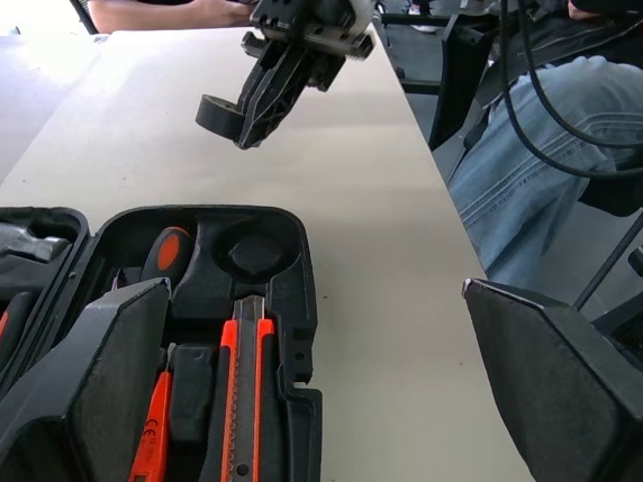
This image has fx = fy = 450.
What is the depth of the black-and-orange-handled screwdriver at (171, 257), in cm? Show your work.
Actual size ≈ 2.6 cm
Opposite edges: (151, 249), (188, 264)
Size in pixels = √((188 - 151)² + (264 - 249)²) = 40 px
Distance = focal length · actual size / size in pixels = 450 · 2.6 / 40 = 29.2 cm
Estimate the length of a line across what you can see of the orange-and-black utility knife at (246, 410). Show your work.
Actual size ≈ 3.3 cm
Opposite edges: (212, 405), (281, 416)
Size in pixels = √((281 - 212)² + (416 - 405)²) = 70 px
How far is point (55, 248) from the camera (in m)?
0.29
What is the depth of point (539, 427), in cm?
7.5
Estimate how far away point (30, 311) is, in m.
0.25
